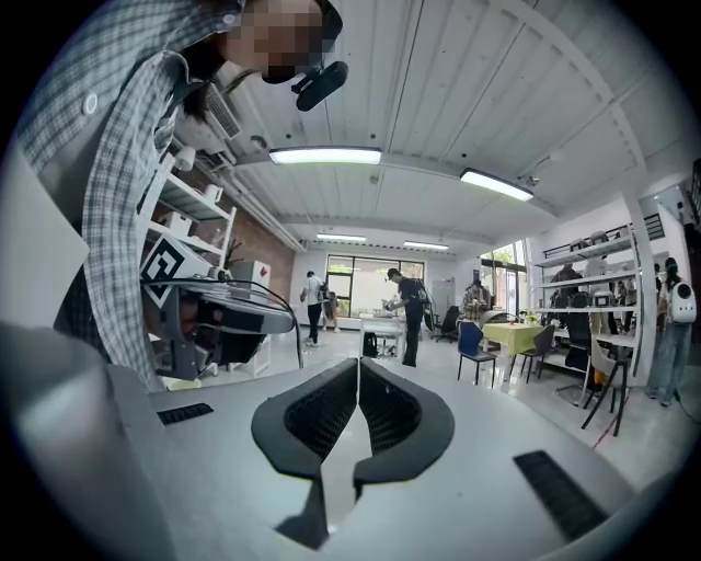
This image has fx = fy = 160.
(1) Would you say the spot at [321, 225] or the spot at [388, 142] is farther from the camera?
Solution: the spot at [321, 225]
(2) Is it the case that the spot at [423, 156] is closer to the camera than the spot at [420, 238]? True or false?
Solution: true
(3) Does the spot at [325, 149] or the spot at [392, 327] sit farther from the camera?
Solution: the spot at [392, 327]
